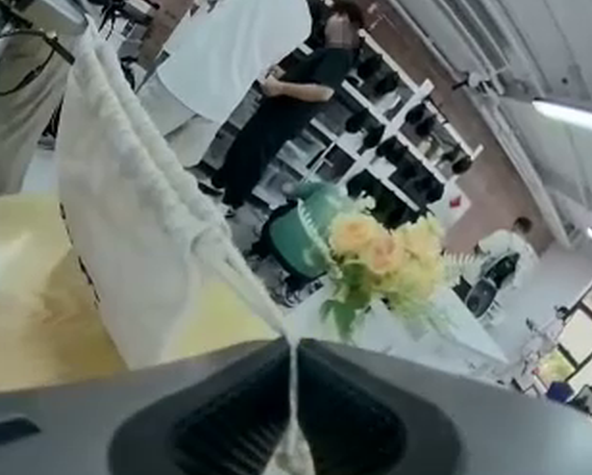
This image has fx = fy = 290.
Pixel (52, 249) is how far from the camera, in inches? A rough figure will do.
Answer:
~13 inches
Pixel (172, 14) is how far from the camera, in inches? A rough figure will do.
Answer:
~90 inches
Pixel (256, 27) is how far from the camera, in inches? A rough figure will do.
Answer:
~41 inches
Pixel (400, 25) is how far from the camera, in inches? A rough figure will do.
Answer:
~103 inches
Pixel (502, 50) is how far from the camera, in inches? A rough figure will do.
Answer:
~84 inches
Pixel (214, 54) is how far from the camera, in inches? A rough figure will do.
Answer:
~42 inches
